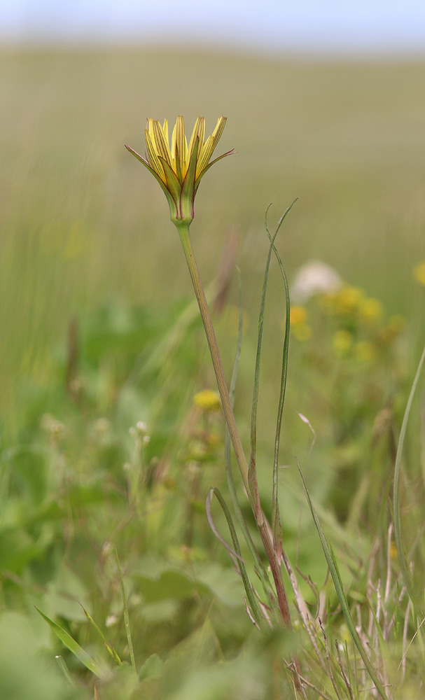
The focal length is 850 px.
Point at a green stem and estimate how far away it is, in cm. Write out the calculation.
Pixel: (230, 420)
Opposite edges: (180, 221), (289, 627)
Size in pixels = √((289 − 180)² + (627 − 221)²) = 420 px
True size ≈ 12.5 cm
Distance = focal length × true size ÷ size in pixels = 850 × 12.5 ÷ 420 = 25.3 cm
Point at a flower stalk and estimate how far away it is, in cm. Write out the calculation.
Pixel: (180, 200)
Opposite edges: (167, 124), (297, 683)
Size in pixels = √((297 − 167)² + (683 − 124)²) = 574 px
True size ≈ 16.8 cm
Distance = focal length × true size ÷ size in pixels = 850 × 16.8 ÷ 574 = 24.9 cm
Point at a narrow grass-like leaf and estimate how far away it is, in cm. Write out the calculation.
Pixel: (281, 395)
Opposite edges: (279, 555), (295, 199)
Size in pixels = √((295 − 279)² + (555 − 199)²) = 356 px
True size ≈ 11.5 cm
Distance = focal length × true size ÷ size in pixels = 850 × 11.5 ÷ 356 = 27.5 cm
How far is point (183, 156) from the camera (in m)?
0.25
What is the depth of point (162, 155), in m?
0.24
